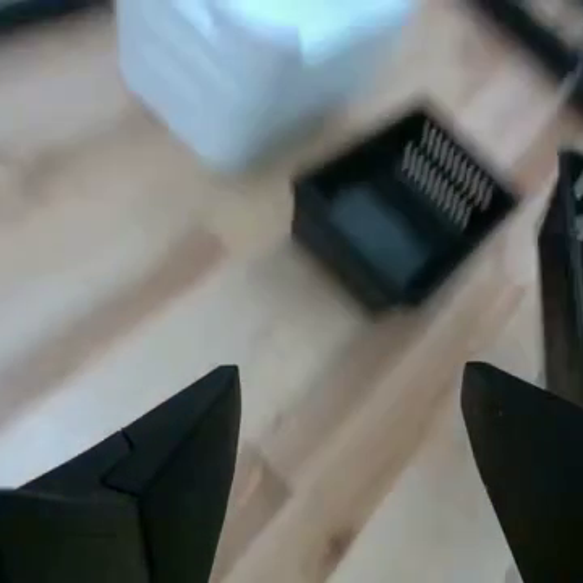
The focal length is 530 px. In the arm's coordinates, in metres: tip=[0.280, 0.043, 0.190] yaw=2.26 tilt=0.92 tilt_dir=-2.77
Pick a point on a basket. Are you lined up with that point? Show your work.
Basket: at (400, 204)
Spot straight below the gripper: (180, 509)
Gap right in the image ≈ 0.148 m
Gap up in the image ≈ 0.234 m
Image right, in the arm's axes = (cos(yaw), sin(yaw)) = (cos(2.26), sin(2.26)) = (-0.636, 0.772)
Image up, in the arm's axes = (-sin(yaw), cos(yaw)) = (-0.772, -0.636)
Move = gap right × image right + gap up × image up = 0.148 × (-0.636, 0.772) + 0.234 × (-0.772, -0.636) = (-0.275, -0.035) m
Goal = tip + move = (0.280, 0.043) + (-0.275, -0.035) = (0.005, 0.008) m
Length of the move = √((-0.275)² + (-0.035)²) = 0.277 m
Lined up (within 0.02 m)? 0.277 ≥ 0.02, so no
